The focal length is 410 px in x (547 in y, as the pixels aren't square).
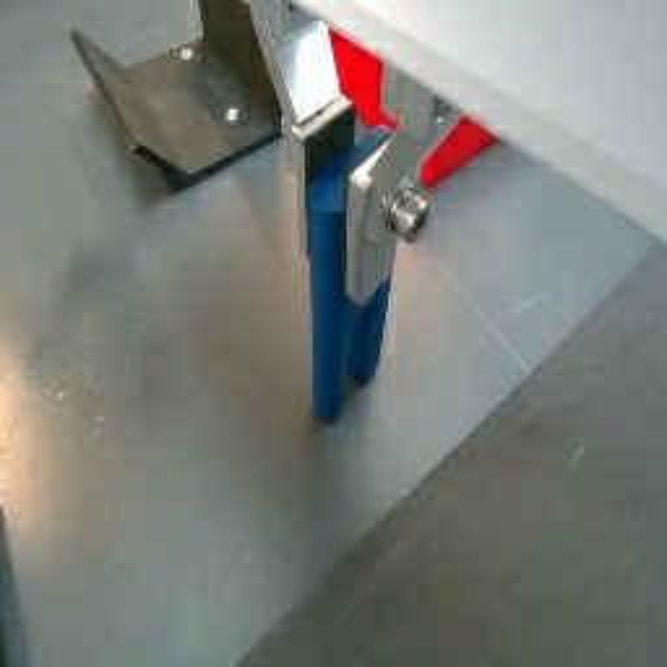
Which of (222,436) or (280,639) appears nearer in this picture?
(280,639)

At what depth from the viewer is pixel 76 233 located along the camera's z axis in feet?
0.833

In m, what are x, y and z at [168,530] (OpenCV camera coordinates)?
(-0.070, 0.066, 0.180)

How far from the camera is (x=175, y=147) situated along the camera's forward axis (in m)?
0.283

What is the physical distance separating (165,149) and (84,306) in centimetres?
9.3

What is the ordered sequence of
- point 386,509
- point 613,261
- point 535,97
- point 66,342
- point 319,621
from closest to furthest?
point 535,97
point 319,621
point 386,509
point 66,342
point 613,261

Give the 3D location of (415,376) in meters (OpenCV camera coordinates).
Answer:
(0.048, 0.017, 0.218)

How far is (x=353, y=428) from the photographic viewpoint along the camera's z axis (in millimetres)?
204

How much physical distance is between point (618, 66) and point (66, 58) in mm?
410

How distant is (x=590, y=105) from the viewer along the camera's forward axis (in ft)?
0.197

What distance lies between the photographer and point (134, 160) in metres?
0.286

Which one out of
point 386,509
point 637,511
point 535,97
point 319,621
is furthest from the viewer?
point 386,509

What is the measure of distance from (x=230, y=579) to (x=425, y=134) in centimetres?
15.1

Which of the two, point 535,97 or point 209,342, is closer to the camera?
point 535,97

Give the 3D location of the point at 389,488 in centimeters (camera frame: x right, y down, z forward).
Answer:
(3.0, 5.5, 19.1)

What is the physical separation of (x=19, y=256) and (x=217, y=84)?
0.548 ft

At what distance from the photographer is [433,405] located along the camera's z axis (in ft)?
0.690

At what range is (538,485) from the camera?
0.149 metres

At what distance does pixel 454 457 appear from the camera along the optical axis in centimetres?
18.9

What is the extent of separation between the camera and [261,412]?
20.6 centimetres

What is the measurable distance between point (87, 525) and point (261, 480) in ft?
0.256

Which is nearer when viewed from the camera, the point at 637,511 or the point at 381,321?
the point at 637,511

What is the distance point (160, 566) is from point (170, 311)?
0.104 m
